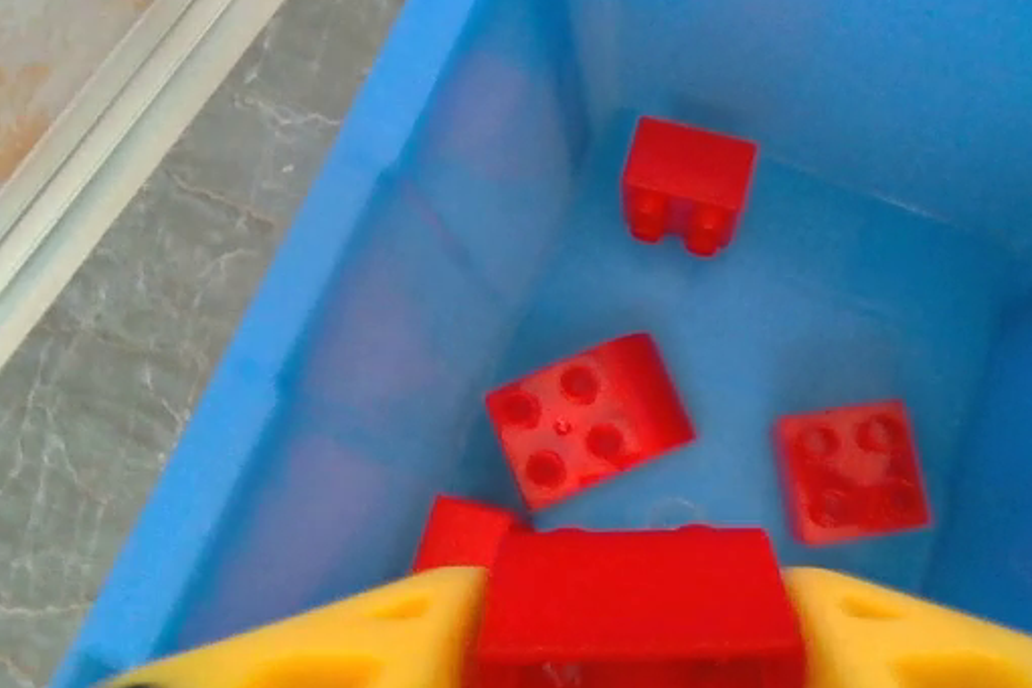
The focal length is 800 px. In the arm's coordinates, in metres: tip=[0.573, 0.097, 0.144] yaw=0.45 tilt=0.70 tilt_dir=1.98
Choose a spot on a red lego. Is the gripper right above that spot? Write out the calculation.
Red lego: pixel (642, 604)
Spot straight below the gripper: (631, 606)
Error right in the picture ≈ 0.001 m
Error up in the picture ≈ 0.002 m
Picture right, in the arm's axes = (cos(yaw), sin(yaw)) = (cos(0.45), sin(0.45)) = (0.900, 0.435)
Picture up, in the arm's axes = (-sin(yaw), cos(yaw)) = (-0.435, 0.900)
Move = error right × picture right + error up × picture up = 0.001 × (0.900, 0.435) + 0.002 × (-0.435, 0.900) = (0.000, 0.002) m
New position = tip + move = (0.573, 0.097) + (0.000, 0.002) = (0.573, 0.099) m
Distance to move = √(0.000² + 0.002²) = 0.002 m
Lined up (within 0.02 m)? 0.002 < 0.02, so yes
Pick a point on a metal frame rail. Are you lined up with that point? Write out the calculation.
Metal frame rail: pixel (166, 88)
Spot straight below the gripper: (631, 606)
Error right in the picture ≈ -0.148 m
Error up in the picture ≈ 0.147 m
Picture right, in the arm's axes = (cos(yaw), sin(yaw)) = (cos(0.45), sin(0.45)) = (0.900, 0.435)
Picture up, in the arm's axes = (-sin(yaw), cos(yaw)) = (-0.435, 0.900)
Move = error right × picture right + error up × picture up = -0.148 × (0.900, 0.435) + 0.147 × (-0.435, 0.900) = (-0.197, 0.068) m
New position = tip + move = (0.573, 0.097) + (-0.197, 0.068) = (0.376, 0.165) m
Distance to move = √((-0.197)² + 0.068²) = 0.208 m
Lined up (within 0.02 m)? 0.208 ≥ 0.02, so no
